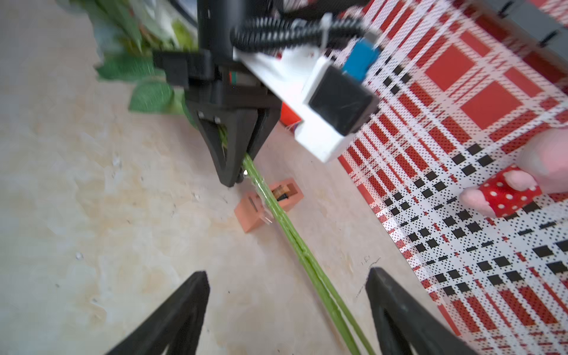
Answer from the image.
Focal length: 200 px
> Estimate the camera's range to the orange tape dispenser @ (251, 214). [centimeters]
31.6 cm.
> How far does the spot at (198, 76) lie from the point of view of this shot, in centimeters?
12.0 cm.
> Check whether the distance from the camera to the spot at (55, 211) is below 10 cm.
No.
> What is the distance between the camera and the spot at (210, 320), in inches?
9.8 in.
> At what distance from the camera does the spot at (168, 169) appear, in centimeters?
32.9 cm.
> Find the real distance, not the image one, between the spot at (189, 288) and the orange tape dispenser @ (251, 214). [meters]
0.229 m.
